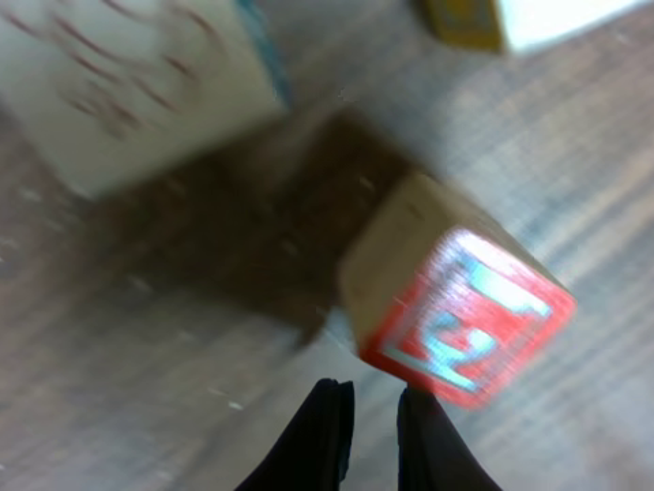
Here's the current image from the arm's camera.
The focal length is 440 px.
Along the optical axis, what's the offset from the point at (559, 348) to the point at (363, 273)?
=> -2.9cm
